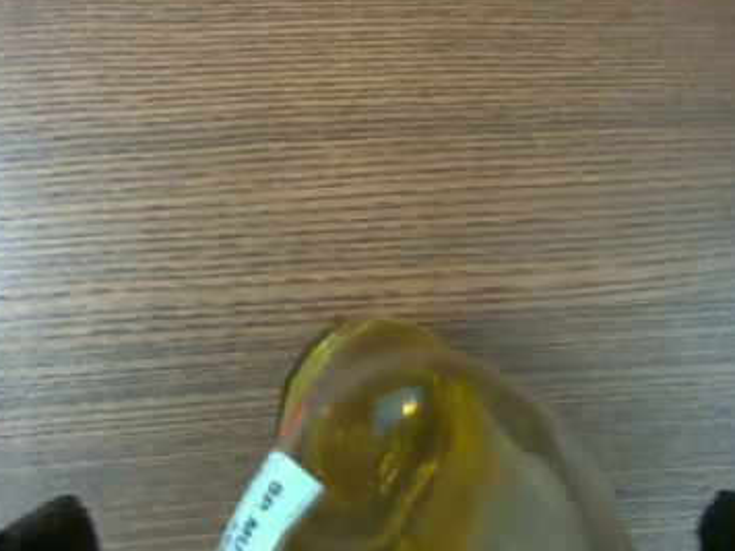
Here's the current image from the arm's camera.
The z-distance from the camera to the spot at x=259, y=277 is 19 centimeters.
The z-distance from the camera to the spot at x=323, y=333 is 19 centimeters.
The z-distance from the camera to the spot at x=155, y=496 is 19 centimeters.
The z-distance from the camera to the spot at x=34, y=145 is 19 centimeters.
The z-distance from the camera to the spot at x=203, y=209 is 19 centimeters.
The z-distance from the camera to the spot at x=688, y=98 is 20 centimeters.
